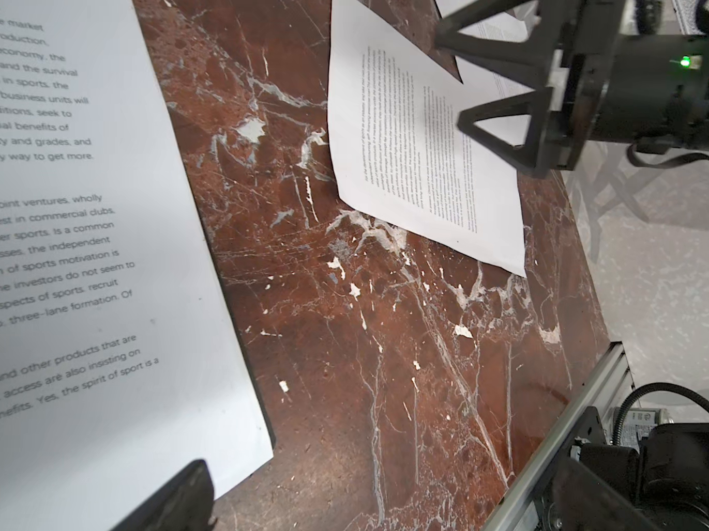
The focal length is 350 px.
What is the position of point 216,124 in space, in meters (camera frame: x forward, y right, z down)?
(0.227, -0.084, -0.081)

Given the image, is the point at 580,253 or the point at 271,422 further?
the point at 580,253

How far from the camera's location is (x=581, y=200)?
61.7 centimetres

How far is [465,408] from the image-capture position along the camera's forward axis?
307 mm

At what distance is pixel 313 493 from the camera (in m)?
0.209

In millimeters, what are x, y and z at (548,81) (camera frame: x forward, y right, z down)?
(180, 103, -91)

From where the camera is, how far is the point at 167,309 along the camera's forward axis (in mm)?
183

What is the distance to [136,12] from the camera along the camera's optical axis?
8.42 inches

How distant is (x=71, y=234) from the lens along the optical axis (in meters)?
0.168

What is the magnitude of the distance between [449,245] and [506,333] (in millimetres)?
121

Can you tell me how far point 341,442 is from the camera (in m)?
0.227

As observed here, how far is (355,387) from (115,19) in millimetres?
242

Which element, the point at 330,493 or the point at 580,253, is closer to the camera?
the point at 330,493

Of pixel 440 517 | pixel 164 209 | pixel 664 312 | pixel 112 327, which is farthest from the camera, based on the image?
pixel 664 312

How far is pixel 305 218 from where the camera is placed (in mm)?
251

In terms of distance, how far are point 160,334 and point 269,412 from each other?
7.2cm

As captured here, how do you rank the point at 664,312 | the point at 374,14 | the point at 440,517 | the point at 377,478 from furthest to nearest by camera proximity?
the point at 664,312 → the point at 374,14 → the point at 440,517 → the point at 377,478

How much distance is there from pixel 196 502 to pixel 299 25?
0.307 m

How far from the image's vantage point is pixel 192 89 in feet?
0.733

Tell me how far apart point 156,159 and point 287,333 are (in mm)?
115

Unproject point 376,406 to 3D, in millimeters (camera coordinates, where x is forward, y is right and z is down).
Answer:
(250, 17, 97)

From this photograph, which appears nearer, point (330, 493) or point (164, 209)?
point (164, 209)

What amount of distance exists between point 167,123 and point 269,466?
0.187 metres
